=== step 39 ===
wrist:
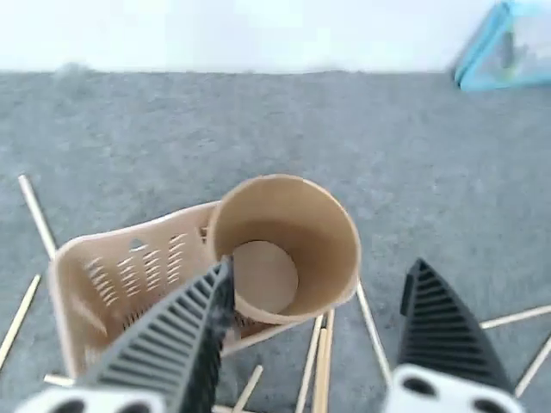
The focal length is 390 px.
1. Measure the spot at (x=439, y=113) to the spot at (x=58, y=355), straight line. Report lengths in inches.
roughly 18.9 inches
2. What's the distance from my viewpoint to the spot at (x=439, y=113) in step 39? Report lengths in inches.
roughly 19.4 inches
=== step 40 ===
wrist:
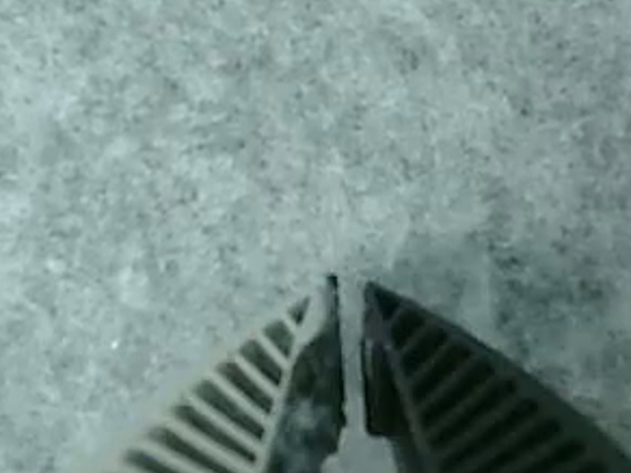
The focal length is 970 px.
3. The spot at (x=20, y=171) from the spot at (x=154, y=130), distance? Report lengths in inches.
roughly 0.7 inches
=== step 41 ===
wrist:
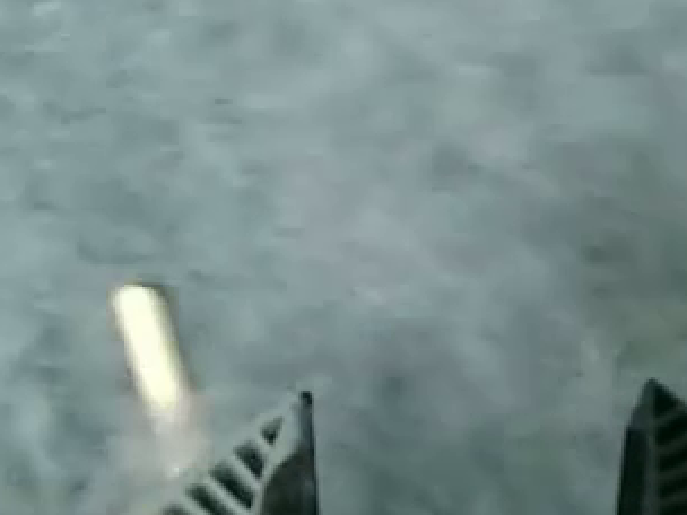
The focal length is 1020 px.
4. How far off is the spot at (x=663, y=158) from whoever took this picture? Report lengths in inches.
roughly 6.7 inches
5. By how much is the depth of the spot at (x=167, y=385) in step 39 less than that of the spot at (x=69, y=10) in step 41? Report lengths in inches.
3.1 inches
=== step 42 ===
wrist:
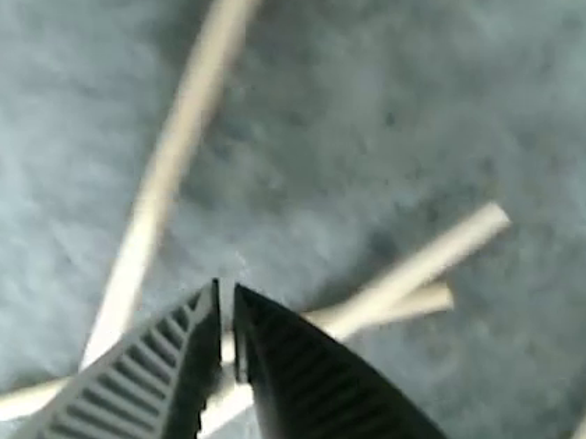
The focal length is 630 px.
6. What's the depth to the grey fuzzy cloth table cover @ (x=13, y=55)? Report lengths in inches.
roughly 4.9 inches
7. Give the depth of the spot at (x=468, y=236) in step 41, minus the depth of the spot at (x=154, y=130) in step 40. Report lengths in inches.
1.1 inches
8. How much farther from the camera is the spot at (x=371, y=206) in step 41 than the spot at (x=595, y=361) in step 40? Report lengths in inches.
1.0 inches
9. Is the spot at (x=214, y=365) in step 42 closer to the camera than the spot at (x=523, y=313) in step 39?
yes
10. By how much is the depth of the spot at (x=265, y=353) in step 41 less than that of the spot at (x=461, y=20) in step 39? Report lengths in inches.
12.9 inches
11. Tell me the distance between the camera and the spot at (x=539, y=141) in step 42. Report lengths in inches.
roughly 4.9 inches
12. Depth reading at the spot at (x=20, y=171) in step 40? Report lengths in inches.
roughly 5.4 inches
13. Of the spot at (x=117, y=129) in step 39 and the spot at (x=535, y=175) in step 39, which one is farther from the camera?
the spot at (x=535, y=175) in step 39
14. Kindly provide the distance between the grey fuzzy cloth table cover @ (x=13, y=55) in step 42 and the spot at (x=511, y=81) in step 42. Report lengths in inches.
roughly 3.8 inches
